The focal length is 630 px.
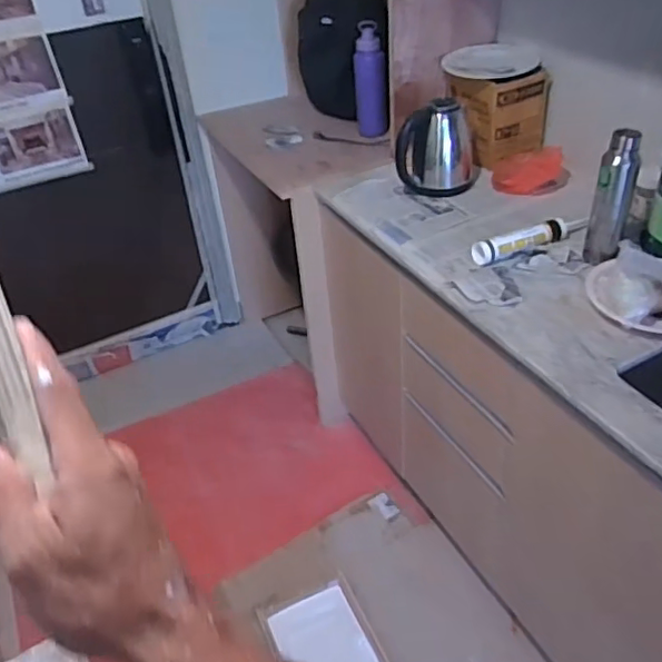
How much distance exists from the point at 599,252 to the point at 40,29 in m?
1.645

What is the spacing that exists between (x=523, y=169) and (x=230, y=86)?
1.109 meters

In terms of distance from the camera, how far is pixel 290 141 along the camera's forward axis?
1.928 metres

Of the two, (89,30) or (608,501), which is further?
(89,30)

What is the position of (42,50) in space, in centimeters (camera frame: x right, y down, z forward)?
(-83.3, -81.1, 187.2)

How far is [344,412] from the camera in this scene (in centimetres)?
215.7

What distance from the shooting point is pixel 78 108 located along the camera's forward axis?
199.6 cm

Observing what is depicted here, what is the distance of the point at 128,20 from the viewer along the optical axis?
195.5cm

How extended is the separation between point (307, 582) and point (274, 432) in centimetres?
60.3

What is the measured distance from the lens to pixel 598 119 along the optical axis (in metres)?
1.473

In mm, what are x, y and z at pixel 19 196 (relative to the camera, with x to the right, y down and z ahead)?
(-990, -427, 2056)

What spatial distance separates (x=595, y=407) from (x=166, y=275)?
1.810 m

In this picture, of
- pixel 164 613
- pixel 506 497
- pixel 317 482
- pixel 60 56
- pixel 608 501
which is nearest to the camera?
pixel 164 613

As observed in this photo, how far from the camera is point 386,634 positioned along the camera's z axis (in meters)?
1.728

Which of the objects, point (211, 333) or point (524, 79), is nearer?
point (524, 79)

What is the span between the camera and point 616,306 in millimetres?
1140

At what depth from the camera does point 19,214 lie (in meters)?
2.087

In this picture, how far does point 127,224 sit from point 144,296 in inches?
11.60

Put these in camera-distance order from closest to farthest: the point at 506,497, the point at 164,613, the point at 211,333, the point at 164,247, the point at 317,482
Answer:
the point at 164,613, the point at 506,497, the point at 317,482, the point at 164,247, the point at 211,333

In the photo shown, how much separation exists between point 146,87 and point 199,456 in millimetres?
1247

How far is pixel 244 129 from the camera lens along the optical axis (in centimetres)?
226.7

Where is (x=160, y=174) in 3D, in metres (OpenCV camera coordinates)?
(-0.596, -0.550, 2.253)

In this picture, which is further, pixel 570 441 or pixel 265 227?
pixel 265 227
